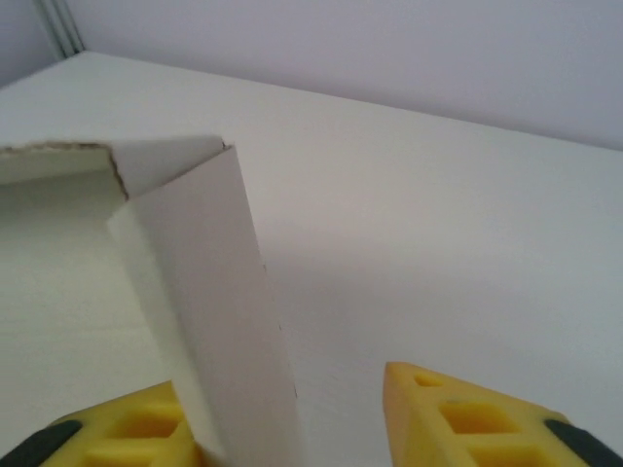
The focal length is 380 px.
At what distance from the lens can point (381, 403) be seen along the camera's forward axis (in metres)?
0.23

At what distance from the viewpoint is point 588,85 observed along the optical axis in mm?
402

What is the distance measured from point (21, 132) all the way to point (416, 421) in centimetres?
54.7

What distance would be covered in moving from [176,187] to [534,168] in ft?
1.34

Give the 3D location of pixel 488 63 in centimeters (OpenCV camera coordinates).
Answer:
(19.8, -19.2, 42.7)

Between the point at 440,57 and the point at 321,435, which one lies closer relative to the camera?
the point at 321,435

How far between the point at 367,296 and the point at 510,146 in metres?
0.26

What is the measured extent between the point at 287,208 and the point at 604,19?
1.158 ft

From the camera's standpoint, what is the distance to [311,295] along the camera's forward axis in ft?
0.92

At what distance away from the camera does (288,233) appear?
324 millimetres

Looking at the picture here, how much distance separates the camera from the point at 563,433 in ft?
0.20

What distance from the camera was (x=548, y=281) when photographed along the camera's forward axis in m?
0.28

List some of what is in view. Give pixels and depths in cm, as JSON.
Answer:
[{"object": "paper box", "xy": [204, 292], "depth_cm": 6.5}]

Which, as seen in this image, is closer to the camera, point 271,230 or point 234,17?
point 271,230

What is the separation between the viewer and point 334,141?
421 millimetres

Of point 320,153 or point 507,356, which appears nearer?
point 507,356

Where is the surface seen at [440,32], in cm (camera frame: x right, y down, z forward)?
(14.3, -22.6, 42.6)

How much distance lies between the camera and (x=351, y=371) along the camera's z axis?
239mm
